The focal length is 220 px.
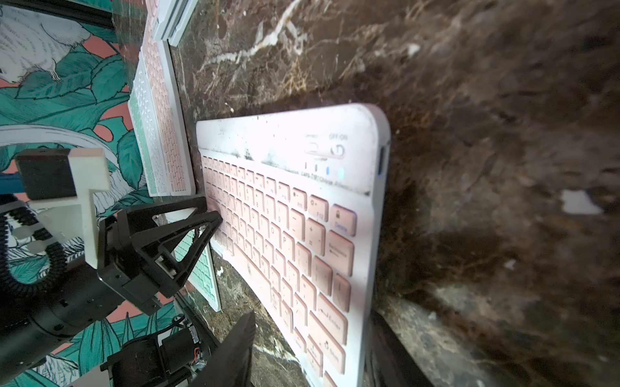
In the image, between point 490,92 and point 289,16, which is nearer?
point 490,92

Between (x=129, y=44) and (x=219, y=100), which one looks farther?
(x=129, y=44)

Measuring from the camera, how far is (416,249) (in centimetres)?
9.4

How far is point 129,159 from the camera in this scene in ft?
2.085

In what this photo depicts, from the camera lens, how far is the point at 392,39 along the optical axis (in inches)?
3.42

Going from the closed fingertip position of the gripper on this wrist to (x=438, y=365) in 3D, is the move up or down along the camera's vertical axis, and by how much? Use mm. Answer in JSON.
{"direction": "down", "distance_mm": 18}

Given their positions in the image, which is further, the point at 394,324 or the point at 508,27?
the point at 394,324

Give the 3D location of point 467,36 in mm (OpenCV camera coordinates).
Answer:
(52, -49, 70)

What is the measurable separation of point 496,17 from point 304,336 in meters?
0.153

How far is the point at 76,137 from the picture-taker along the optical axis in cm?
56.5

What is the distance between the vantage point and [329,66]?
0.110 meters

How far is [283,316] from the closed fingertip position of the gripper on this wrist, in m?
0.065

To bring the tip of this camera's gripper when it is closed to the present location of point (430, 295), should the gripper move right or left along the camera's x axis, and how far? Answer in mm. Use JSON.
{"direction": "right", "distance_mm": 53}

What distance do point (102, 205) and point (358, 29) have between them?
2.536ft

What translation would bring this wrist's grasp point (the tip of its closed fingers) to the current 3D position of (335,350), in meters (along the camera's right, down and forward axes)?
(0.013, 0.018, 0.010)

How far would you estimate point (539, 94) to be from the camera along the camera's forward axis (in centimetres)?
6.1

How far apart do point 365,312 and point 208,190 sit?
0.229 metres

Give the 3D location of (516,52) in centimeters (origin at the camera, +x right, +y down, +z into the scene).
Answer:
(6.1, -3.9, 6.3)

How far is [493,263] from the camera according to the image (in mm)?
76

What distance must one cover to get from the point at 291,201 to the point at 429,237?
0.070m

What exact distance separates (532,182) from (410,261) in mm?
50

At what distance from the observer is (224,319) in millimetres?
326

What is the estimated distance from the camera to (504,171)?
0.226 feet

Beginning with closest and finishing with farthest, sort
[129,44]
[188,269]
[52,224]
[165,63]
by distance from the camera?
1. [52,224]
2. [188,269]
3. [165,63]
4. [129,44]

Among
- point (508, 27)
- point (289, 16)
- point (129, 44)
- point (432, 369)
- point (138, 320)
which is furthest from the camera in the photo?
point (138, 320)

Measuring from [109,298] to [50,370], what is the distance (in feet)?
2.124

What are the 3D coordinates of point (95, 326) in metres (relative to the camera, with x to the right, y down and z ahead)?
(-0.571, 0.321, 0.584)
